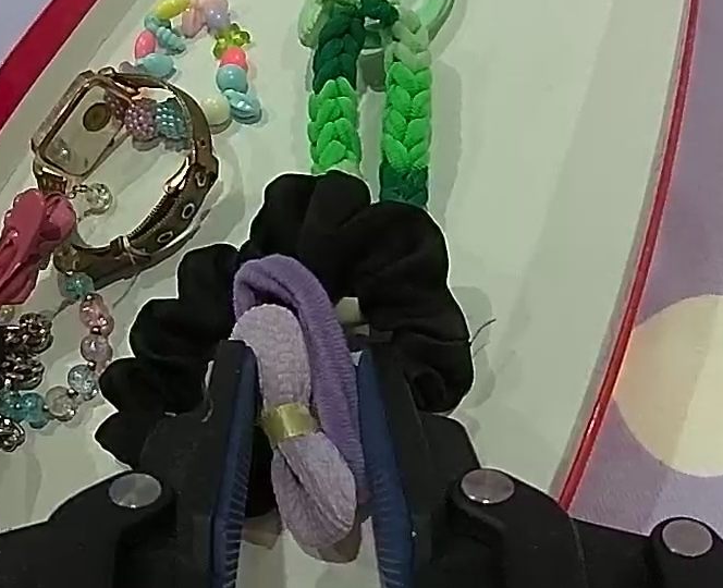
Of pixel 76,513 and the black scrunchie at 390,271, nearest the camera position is pixel 76,513.
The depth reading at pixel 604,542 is 7.9 cm.
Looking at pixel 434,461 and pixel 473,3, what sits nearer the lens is pixel 434,461.
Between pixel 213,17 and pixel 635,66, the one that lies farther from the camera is pixel 213,17.
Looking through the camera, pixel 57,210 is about 16.2 cm away.
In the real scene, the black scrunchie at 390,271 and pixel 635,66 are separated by 9.1 cm, point to point.
